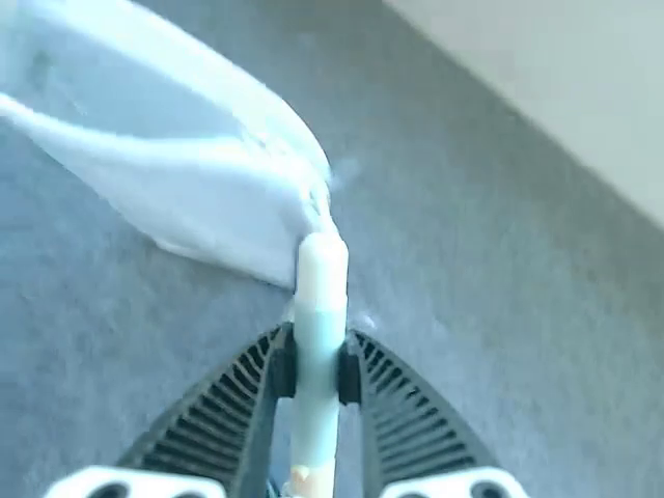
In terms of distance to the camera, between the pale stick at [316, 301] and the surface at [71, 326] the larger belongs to the surface at [71, 326].
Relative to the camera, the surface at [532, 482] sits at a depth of 0.26 m.
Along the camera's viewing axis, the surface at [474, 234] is 0.35 m out.
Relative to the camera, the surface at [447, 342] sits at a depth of 0.29 m.
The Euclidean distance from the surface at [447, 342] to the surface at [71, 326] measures 0.22 m.
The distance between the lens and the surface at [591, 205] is 0.38 m.
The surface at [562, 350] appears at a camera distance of 0.31 m.
